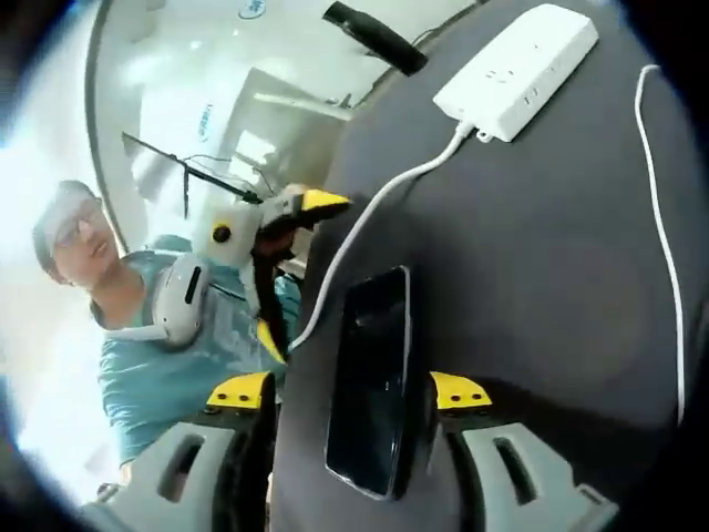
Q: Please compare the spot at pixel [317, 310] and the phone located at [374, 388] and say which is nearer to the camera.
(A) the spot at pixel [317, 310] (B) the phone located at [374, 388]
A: (B)
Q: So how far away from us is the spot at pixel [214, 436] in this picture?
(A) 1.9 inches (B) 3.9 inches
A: (A)
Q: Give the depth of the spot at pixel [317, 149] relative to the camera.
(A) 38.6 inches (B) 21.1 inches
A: (A)
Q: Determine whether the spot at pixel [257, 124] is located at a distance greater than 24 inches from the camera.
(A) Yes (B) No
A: (A)
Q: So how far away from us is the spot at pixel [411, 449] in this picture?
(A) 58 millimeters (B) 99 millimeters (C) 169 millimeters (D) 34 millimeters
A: (B)
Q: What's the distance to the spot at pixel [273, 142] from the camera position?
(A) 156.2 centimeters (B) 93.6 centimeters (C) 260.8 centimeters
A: (B)
